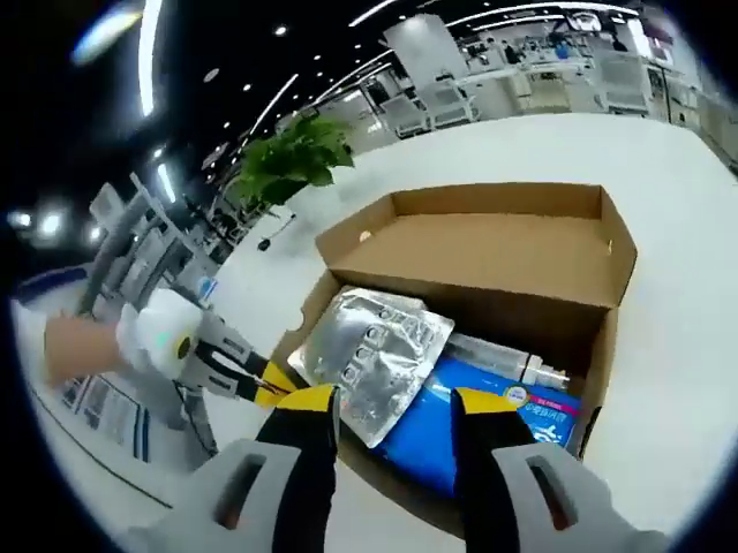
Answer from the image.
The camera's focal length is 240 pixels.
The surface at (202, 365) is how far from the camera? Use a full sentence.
The estimated depth of the surface at (202, 365) from the camera is 7.3 in.
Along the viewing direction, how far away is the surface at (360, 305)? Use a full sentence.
The estimated depth of the surface at (360, 305) from the camera is 9.7 in.
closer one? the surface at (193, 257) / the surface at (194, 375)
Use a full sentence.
Of the surface at (193, 257) and the surface at (194, 375), the lower depth value goes to the surface at (194, 375).
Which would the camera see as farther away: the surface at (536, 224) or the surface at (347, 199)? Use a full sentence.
Looking at the surface at (536, 224) and the surface at (347, 199), the one further back is the surface at (347, 199).
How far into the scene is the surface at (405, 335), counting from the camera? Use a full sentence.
Looking through the camera, the surface at (405, 335) is about 7.8 in away.
